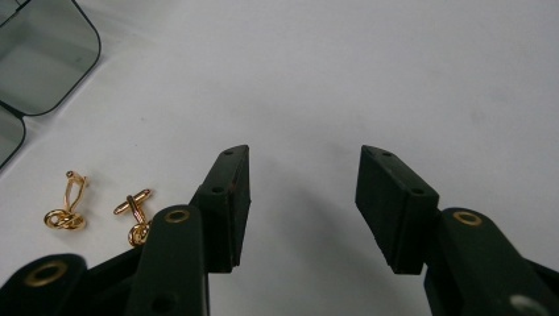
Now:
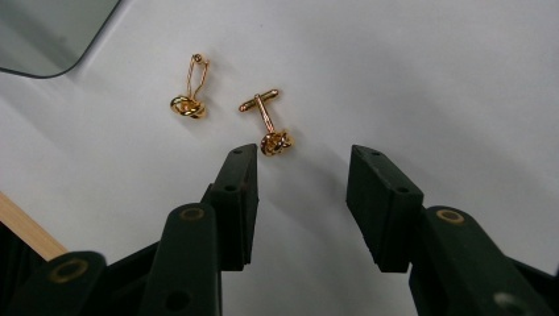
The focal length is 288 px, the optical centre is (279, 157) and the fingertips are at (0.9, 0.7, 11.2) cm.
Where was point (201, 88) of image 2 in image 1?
[78, 202]
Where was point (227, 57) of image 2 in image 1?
[107, 174]
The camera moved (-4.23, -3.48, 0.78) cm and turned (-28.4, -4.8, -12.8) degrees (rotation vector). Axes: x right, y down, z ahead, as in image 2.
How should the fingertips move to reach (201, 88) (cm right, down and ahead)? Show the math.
Same point in image 1: (78, 202)
Lens distortion: small
With the camera's turn undone = (78, 202) rotated by (28.4, 4.8, 12.8) degrees = (108, 11)
Disparity in x = 108 - 201 = -93 px
Pixels from centre = 108 - 279 = -171 px
Depth = (focal length * move right - pixels from centre * move ahead) / disparity = (288 * (-4.23) - (-171) * 0.78) / (-93) = (-1218.24 - (-133.38)) / (-93) = -1084.86 / (-93) = 11.7 cm
Right of the camera = (x - centre x) * depth / focal length = (201 - 279) * 11.7 / 288 = -3.2 cm
Down from the camera = (y - centre y) * depth / focal length = (88 - 157) * 11.7 / 288 = -2.8 cm
Offset = (right, down, depth) - fingertips = (-3.2, -2.8, 11.7) - (0.9, 0.7, 11.2) = (-4.1, -3.5, 0.5) cm
Between the fingers? no
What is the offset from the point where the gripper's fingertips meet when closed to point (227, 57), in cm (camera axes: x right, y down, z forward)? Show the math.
Same point in image 1: (107, 174)
Lens distortion: small
With the camera's turn undone = (107, 174) rotated by (28.4, 4.8, 12.8) degrees = (136, -15)
Disparity in x = 136 - 227 = -91 px
Pixels from centre = 136 - 279 = -143 px
Depth = (focal length * move right - pixels from centre * move ahead) / disparity = (288 * (-4.23) - (-143) * 0.78) / (-91) = (-1218.24 - (-111.54)) / (-91) = -1106.7 / (-91) = 12.2 cm
Right of the camera = (x - centre x) * depth / focal length = (227 - 279) * 12.2 / 288 = -2.2 cm
Down from the camera = (y - centre y) * depth / focal length = (57 - 157) * 12.2 / 288 = -4.2 cm
Offset = (right, down, depth) - fingertips = (-2.2, -4.2, 12.2) - (0.9, 0.7, 11.2) = (-3.1, -4.9, 1.0) cm
Between the fingers? no
